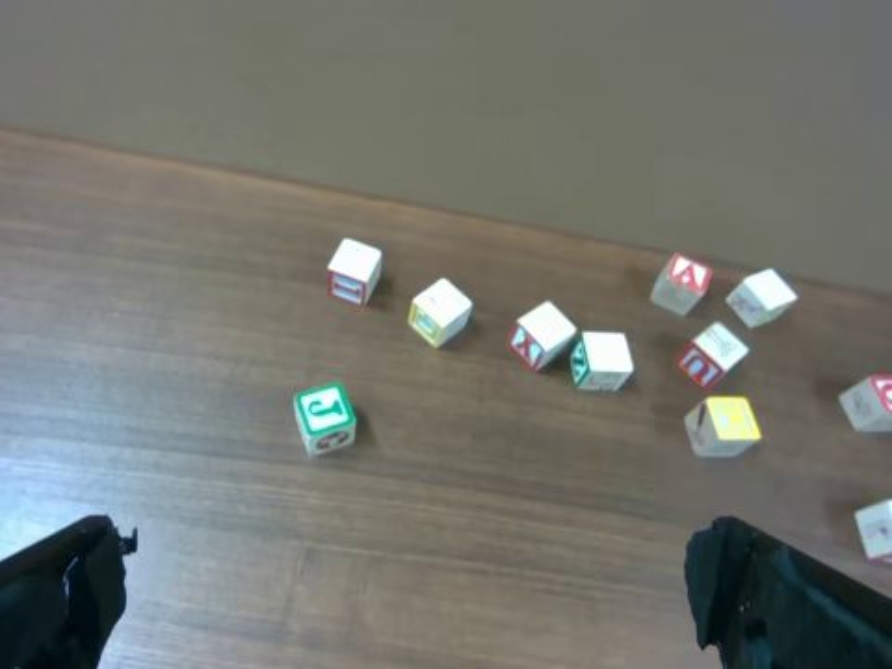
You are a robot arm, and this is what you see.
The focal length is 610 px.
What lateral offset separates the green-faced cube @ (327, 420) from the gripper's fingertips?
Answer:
left 52 mm
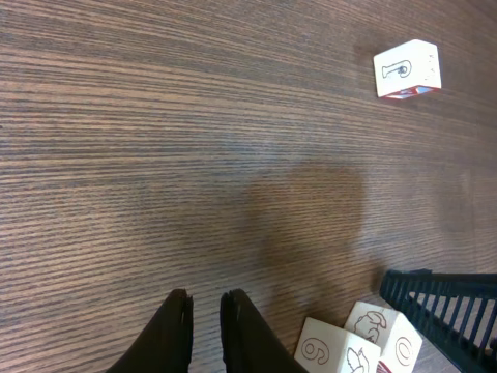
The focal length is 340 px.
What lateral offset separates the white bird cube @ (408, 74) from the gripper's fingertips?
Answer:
right 130 mm
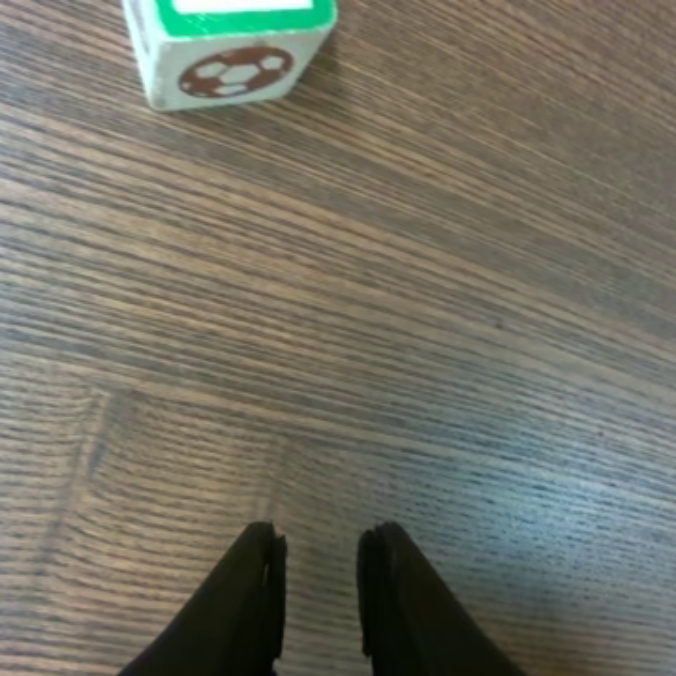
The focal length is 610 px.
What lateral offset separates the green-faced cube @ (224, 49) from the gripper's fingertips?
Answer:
left 17 mm
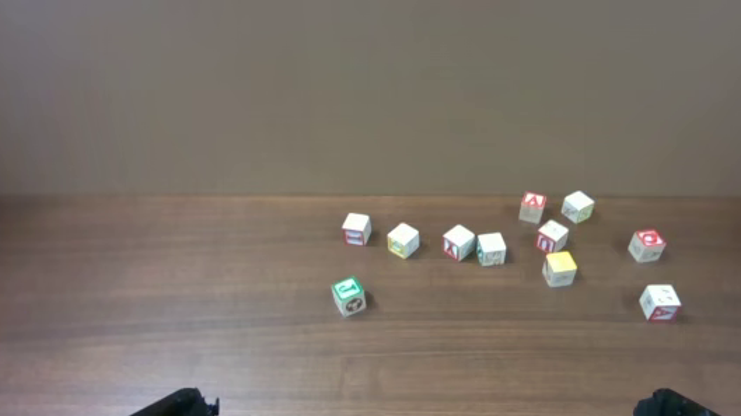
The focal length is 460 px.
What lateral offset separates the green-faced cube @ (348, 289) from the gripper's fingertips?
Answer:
left 96 mm
